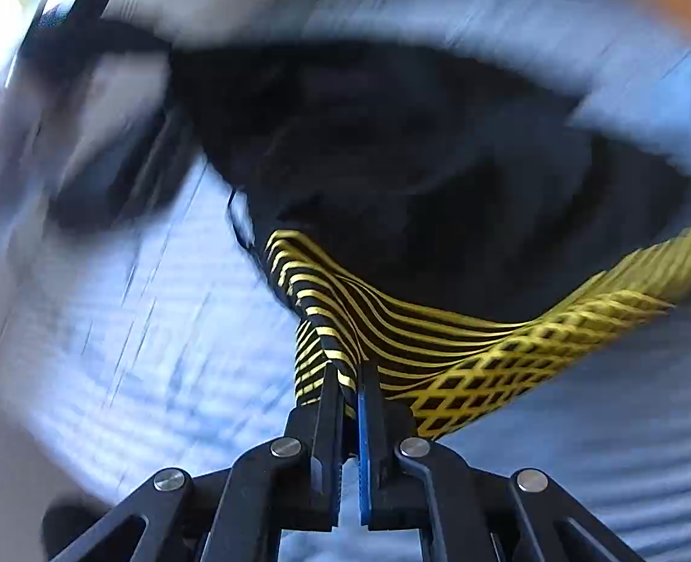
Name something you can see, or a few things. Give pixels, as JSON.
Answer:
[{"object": "pants", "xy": [410, 158]}]

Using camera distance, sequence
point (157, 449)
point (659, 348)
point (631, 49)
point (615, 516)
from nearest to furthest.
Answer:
point (615, 516), point (659, 348), point (157, 449), point (631, 49)

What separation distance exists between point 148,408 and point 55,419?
17.8 centimetres

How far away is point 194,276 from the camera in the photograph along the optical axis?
39.5 centimetres

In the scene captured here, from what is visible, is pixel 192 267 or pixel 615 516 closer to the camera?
pixel 615 516

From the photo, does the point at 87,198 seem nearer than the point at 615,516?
No

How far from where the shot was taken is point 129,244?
1.553ft

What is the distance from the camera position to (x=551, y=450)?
20.8 centimetres

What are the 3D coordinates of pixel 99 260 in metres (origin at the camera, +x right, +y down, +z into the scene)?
(-0.371, -0.030, 0.480)

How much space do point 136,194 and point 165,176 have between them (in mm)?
58

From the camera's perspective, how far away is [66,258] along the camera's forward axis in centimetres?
52.6

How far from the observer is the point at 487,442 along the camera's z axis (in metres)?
0.23

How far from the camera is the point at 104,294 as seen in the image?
431 mm

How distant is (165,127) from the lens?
52.5cm

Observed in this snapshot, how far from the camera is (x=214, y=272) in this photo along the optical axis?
38.8 cm

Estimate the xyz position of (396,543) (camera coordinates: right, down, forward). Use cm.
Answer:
(3.3, 17.2, 20.3)

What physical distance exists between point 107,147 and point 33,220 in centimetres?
30.9

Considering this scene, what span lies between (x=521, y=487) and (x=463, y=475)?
0.01 metres
